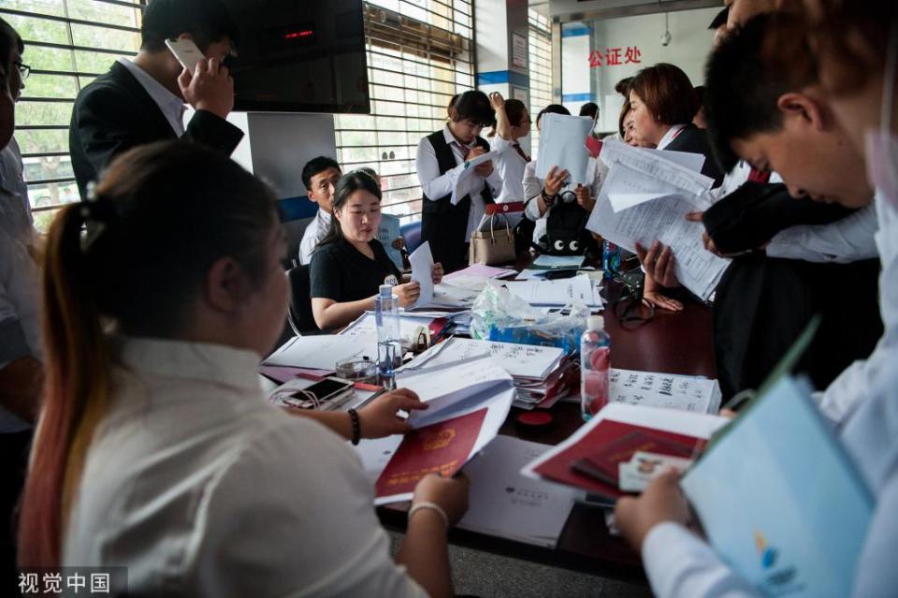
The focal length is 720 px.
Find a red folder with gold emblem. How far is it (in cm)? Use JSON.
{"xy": [430, 453], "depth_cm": 123.9}
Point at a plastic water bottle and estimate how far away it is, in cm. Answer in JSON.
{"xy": [594, 367], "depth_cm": 139.3}
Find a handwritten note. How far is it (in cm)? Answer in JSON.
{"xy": [664, 390], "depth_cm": 147.7}
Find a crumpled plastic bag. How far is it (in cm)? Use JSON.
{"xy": [525, 321], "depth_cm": 181.6}
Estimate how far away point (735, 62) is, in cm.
115.6
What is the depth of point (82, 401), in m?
0.898
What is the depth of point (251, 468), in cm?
83.6
